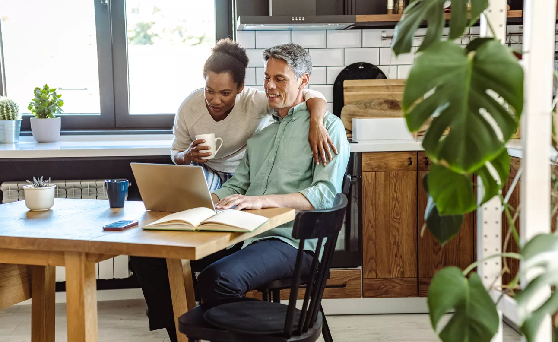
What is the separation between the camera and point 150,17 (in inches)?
141

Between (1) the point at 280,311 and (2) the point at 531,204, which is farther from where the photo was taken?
(1) the point at 280,311

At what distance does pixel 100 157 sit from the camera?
3031mm

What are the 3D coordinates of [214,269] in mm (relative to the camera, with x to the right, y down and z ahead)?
(-219, 332, 1926)

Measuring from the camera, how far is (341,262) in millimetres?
3123

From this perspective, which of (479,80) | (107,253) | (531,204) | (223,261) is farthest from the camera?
(223,261)

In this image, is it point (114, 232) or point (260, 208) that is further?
point (260, 208)

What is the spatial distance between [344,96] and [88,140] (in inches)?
63.1

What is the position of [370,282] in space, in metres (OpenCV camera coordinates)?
(0.50, 0.61, 3.15)

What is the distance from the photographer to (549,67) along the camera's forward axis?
45.9 inches

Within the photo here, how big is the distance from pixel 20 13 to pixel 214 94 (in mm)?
1765

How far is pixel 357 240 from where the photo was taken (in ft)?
10.2

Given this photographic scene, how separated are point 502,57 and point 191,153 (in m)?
1.47

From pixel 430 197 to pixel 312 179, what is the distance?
1.12m

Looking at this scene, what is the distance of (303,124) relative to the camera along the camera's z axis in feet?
7.83

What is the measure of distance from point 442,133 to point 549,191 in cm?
36

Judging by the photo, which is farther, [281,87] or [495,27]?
[281,87]

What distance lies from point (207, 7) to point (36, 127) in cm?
128

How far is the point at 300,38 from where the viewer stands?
356cm

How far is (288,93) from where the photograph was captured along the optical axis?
7.74 feet

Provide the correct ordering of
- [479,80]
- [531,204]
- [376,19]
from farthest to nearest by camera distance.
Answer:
[376,19], [531,204], [479,80]

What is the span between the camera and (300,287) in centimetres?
275

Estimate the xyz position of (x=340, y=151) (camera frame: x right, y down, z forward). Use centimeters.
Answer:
(24, -8, 224)
